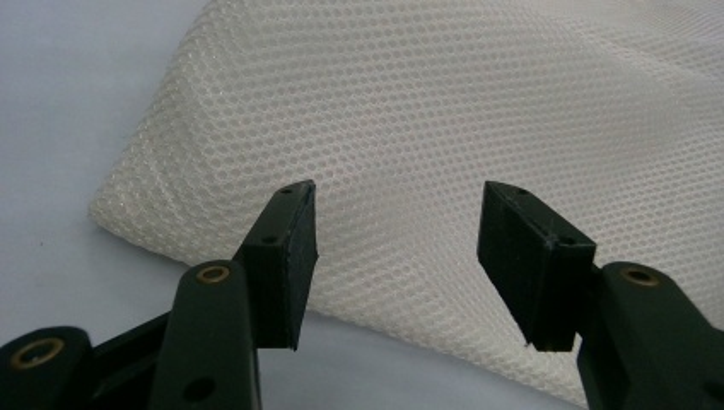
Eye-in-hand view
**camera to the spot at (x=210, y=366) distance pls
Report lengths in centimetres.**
5.1 cm.

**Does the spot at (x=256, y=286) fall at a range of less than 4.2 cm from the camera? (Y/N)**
N.

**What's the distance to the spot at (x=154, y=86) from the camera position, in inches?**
6.3 in.

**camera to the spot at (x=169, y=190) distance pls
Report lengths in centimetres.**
13.8 cm.

